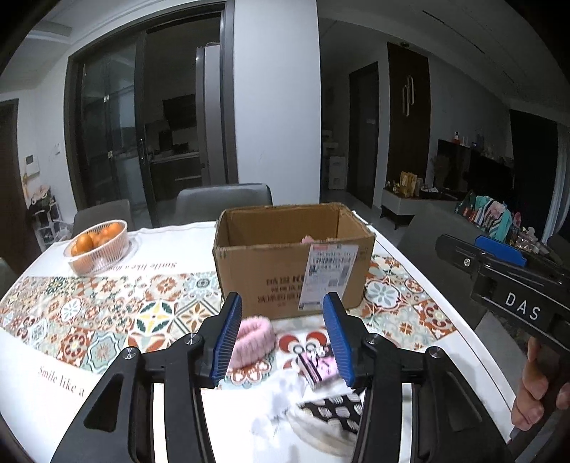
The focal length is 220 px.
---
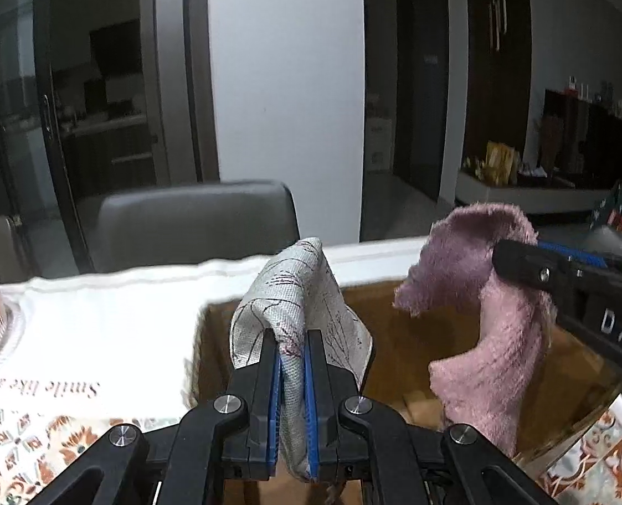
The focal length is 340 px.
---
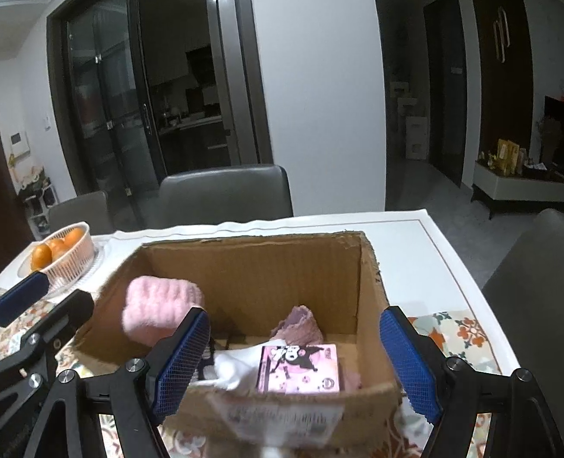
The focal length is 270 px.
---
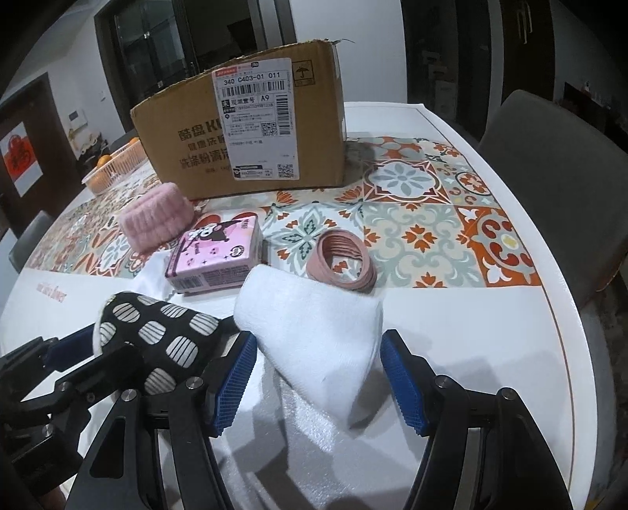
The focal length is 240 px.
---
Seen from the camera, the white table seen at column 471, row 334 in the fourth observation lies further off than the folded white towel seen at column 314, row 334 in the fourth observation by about 0.02 m.
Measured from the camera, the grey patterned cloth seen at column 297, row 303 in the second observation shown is 0.13 m away.
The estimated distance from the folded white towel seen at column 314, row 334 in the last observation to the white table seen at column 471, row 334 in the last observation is 0.10 m.
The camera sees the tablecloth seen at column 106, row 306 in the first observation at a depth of 0.36 m.
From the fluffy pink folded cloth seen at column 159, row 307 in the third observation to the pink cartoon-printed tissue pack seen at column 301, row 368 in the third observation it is 0.13 m.
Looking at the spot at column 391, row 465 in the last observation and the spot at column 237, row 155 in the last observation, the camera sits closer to the spot at column 391, row 465 in the last observation.
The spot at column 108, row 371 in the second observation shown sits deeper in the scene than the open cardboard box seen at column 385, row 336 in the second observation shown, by 0.08 m.
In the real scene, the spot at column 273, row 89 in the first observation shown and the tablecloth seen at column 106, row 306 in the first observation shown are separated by 1.44 m, point to point.
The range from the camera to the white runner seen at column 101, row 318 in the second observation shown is 0.40 m.
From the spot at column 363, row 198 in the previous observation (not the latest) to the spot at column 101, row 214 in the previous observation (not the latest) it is 1.23 m.
